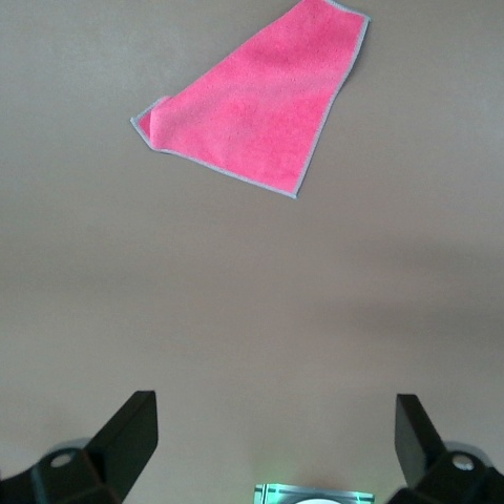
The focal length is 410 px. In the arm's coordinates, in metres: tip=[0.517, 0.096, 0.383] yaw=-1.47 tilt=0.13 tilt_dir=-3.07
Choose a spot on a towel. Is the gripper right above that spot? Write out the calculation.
Towel: at (249, 120)
Going straight down, the gripper lands at: (296, 226)
Offset right in the image ≈ -0.056 m
Offset up in the image ≈ 0.135 m
Image right, in the arm's axes = (cos(yaw), sin(yaw)) = (cos(-1.47), sin(-1.47)) = (0.101, -0.995)
Image up, in the arm's axes = (-sin(yaw), cos(yaw)) = (0.995, 0.101)
Move = offset right × image right + offset up × image up = -0.056 × (0.101, -0.995) + 0.135 × (0.995, 0.101) = (0.129, 0.069) m
Goal = tip + move = (0.517, 0.096) + (0.129, 0.069) = (0.646, 0.165) m
Length of the move = √(0.129² + 0.069²) = 0.146 m
Lined up (within 0.02 m)? 0.146 ≥ 0.02, so no
